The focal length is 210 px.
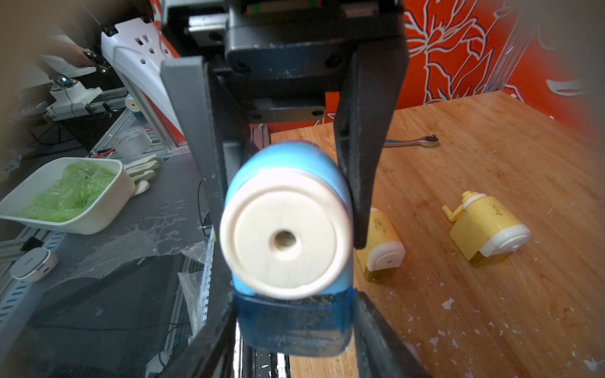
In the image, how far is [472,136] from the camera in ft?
1.73

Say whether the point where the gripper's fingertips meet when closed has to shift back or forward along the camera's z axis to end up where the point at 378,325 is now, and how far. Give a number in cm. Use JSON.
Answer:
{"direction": "back", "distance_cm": 2.1}

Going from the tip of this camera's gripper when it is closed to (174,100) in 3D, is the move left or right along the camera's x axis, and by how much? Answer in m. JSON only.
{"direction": "left", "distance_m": 0.051}

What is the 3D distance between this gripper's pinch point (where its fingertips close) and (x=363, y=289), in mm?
269

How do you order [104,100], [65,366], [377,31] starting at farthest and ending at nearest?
1. [104,100]
2. [65,366]
3. [377,31]

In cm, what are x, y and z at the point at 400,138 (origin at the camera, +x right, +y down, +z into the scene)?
(27.4, -11.1, 55.4)

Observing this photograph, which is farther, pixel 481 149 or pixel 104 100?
pixel 104 100

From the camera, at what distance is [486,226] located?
28.9cm

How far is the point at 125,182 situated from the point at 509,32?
1.07 m

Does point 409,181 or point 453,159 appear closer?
point 409,181

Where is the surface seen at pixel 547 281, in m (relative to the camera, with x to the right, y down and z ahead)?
(0.361, 0.130, 0.304)

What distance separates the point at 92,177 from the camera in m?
0.47

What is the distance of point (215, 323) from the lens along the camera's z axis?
0.08m

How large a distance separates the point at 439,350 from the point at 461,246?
0.15 m

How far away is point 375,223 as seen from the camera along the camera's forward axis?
0.30m

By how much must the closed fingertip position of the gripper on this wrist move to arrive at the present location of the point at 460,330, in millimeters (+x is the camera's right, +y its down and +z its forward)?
(216, 128, 182)

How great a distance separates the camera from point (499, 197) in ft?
1.32

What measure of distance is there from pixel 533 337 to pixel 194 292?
1.542ft

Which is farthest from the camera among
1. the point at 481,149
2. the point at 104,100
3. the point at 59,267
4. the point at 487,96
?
the point at 104,100

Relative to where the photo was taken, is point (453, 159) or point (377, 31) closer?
point (377, 31)

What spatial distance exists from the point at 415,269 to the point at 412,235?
59mm

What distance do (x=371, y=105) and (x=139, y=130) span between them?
0.79m

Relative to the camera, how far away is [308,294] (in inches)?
3.06

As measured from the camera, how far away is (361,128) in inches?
3.38

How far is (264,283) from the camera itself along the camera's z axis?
0.08m

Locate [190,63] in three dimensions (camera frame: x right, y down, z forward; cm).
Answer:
(-4.2, -4.5, 8.4)

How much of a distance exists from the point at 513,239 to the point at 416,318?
156 millimetres
